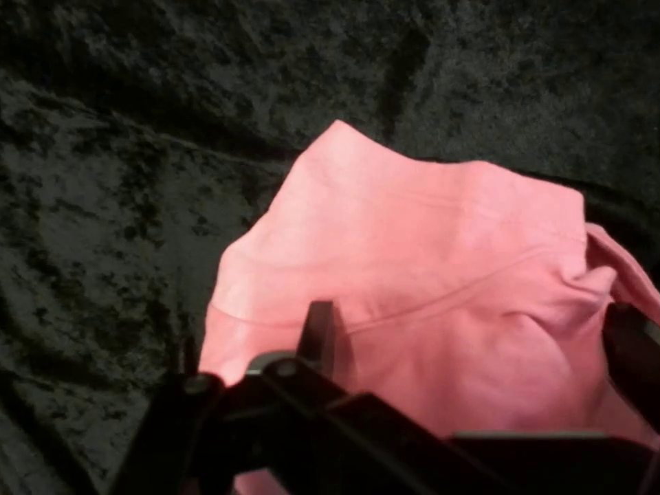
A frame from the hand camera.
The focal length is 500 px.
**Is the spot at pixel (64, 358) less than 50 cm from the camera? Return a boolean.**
true

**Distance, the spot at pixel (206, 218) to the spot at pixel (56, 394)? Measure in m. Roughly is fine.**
About 0.12 m, straight-line.

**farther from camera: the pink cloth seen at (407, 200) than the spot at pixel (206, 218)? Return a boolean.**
false

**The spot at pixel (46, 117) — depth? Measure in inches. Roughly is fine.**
The spot at pixel (46, 117) sits about 9 in away.

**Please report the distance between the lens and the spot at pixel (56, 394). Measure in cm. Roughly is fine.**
About 26 cm from the camera.

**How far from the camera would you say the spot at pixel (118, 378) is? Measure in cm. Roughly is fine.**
It's 25 cm away.

